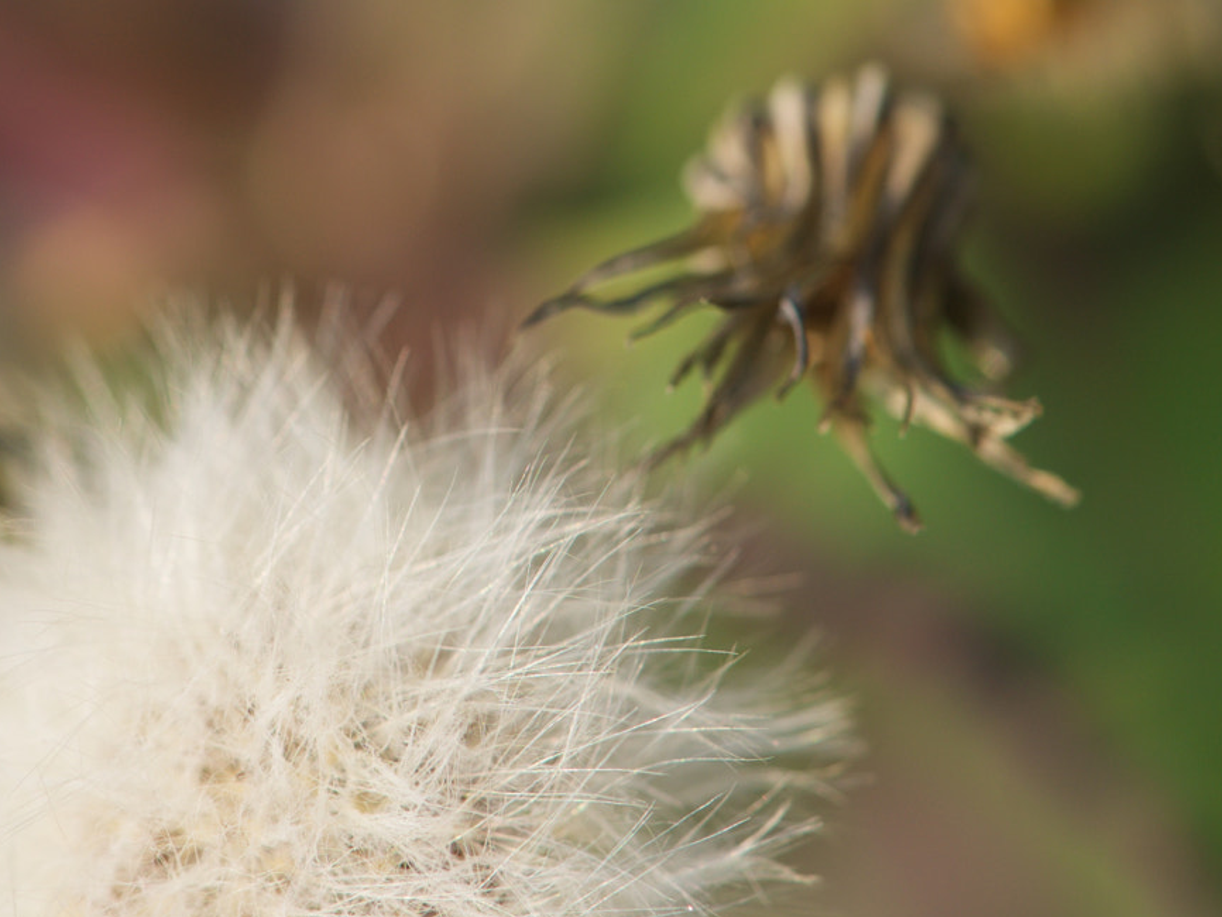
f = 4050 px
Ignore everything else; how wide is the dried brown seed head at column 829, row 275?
12 mm.
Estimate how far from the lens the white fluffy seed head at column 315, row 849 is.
93 mm.
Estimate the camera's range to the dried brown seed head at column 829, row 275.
98 mm.
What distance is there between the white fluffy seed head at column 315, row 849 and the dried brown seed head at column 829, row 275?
19 mm.
